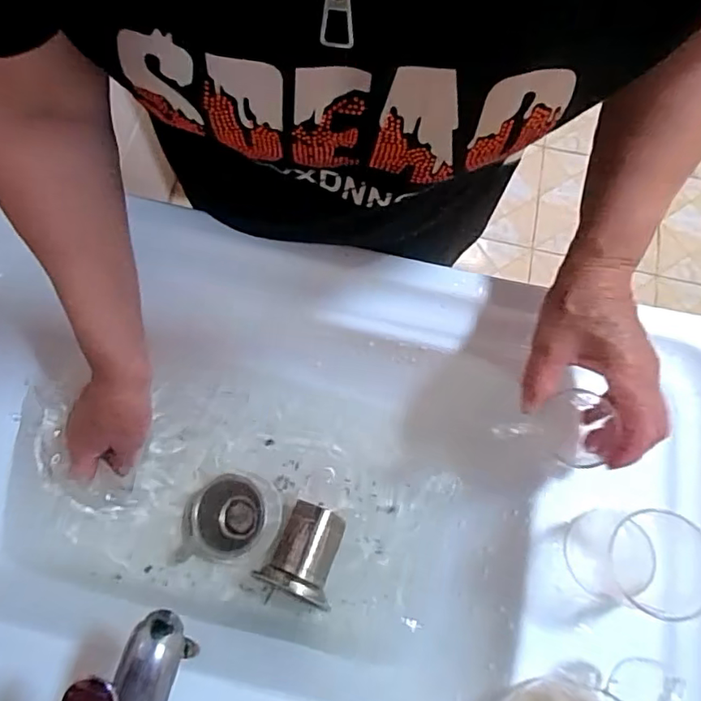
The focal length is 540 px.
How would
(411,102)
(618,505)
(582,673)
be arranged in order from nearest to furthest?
(411,102) → (582,673) → (618,505)

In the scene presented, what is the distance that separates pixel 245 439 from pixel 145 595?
162 mm

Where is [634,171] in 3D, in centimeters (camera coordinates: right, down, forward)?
(18.2, -11.8, 35.9)

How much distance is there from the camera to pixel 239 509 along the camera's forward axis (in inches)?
21.00

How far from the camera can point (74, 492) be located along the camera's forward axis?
476mm

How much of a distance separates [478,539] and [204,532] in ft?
0.799

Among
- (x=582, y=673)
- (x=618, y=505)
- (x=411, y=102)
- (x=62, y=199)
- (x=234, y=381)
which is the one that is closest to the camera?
(x=411, y=102)

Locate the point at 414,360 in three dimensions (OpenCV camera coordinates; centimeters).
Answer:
(5.4, 0.7, 48.8)

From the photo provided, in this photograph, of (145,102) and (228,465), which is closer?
(145,102)

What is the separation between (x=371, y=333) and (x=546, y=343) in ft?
0.489

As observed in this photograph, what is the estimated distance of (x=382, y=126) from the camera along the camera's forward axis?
0.820 ft

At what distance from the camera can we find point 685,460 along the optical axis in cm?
45.5

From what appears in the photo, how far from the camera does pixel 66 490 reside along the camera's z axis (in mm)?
474

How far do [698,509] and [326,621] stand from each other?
1.032 feet

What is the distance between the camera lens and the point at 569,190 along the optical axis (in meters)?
1.431

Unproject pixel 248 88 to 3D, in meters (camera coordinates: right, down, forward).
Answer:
(-0.046, -0.118, 0.230)

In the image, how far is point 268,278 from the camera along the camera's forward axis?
1.495 feet

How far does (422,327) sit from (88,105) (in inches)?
12.05

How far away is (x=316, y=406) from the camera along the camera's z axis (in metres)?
0.545

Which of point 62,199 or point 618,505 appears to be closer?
point 62,199

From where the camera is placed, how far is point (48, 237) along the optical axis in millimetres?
368

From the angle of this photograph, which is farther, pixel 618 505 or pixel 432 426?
pixel 432 426

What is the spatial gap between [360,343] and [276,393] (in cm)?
11.0
